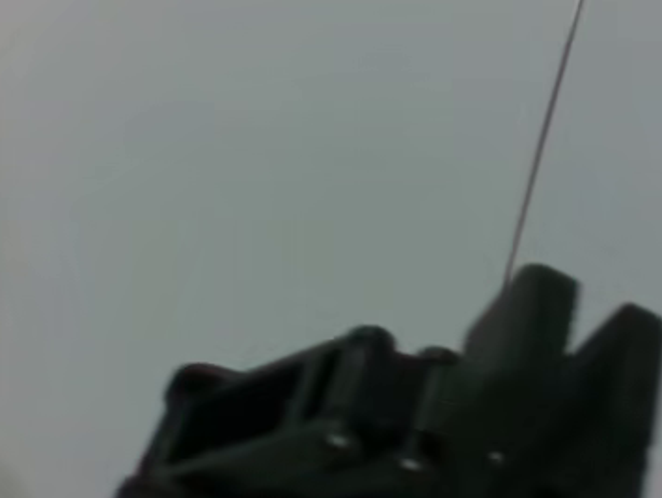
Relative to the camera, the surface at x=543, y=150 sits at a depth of 781 millimetres.
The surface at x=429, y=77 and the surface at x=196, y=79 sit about 160 millimetres from each other.
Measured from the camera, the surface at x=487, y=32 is 794 millimetres away.
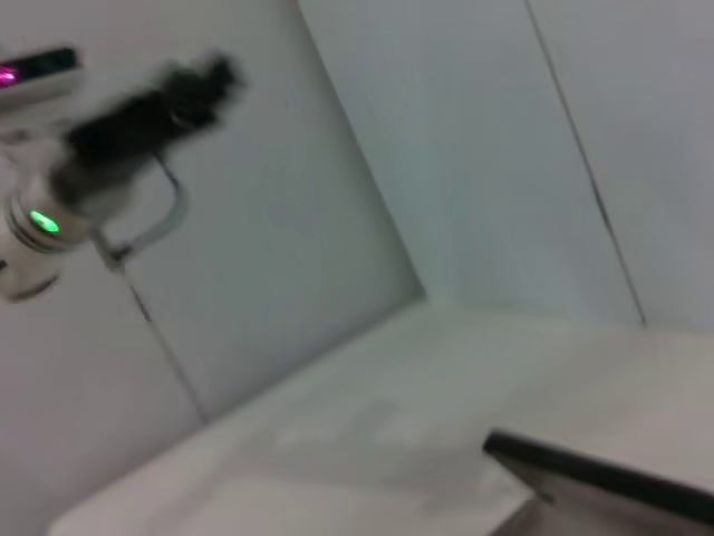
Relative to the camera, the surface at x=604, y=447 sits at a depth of 474 millimetres.
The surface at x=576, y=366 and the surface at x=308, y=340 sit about 460 millimetres from each other.
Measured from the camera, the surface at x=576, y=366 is 589 millimetres away.
